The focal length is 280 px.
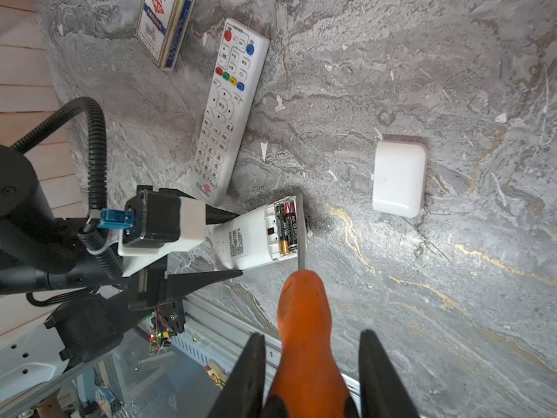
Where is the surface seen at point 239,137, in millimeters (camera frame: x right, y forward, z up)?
(-39, 301, 71)

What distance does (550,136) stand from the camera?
15.0 cm

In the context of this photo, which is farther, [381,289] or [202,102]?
[202,102]

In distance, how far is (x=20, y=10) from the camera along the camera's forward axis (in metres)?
0.600

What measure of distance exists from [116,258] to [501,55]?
29.5 centimetres

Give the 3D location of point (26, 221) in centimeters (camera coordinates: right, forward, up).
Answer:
(-16.1, 20.3, -0.6)

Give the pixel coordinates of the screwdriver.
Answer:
(302, 323)

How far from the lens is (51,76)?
601 millimetres

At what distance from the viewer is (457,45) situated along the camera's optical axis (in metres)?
0.165

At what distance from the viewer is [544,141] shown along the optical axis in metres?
0.152

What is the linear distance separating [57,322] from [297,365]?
49.5 cm

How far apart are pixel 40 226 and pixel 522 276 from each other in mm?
336

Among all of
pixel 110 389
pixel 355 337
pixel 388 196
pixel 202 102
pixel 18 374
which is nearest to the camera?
pixel 388 196

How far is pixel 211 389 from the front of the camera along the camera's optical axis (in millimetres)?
523

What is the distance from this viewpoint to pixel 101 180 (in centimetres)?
19.8

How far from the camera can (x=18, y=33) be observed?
606mm

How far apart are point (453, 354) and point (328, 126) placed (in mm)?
208

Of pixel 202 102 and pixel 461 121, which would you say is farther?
pixel 202 102
